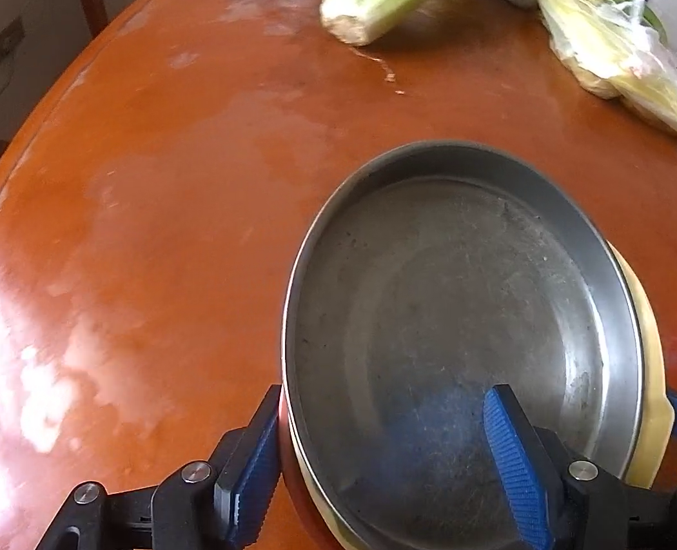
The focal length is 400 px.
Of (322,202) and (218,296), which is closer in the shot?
(218,296)

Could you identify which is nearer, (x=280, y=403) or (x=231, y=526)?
(x=231, y=526)

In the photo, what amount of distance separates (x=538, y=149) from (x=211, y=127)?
0.194 meters

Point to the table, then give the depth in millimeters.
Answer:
[157,211], 157 millimeters

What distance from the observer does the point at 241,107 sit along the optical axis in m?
0.190

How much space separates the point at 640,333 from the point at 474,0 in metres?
0.362

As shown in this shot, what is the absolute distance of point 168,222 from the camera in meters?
0.156

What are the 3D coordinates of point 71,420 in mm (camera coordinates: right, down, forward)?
(-100, 51, 116)

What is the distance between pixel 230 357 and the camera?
138 millimetres

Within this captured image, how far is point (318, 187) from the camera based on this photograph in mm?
176

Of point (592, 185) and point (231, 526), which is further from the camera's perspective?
point (592, 185)

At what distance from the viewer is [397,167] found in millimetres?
126

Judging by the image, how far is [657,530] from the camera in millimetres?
48

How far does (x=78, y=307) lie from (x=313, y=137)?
0.132 m

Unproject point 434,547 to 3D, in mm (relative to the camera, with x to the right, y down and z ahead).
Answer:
(26, 81, 96)

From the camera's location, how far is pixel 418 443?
11.2cm

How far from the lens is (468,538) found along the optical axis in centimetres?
9.7

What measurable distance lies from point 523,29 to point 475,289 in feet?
1.110
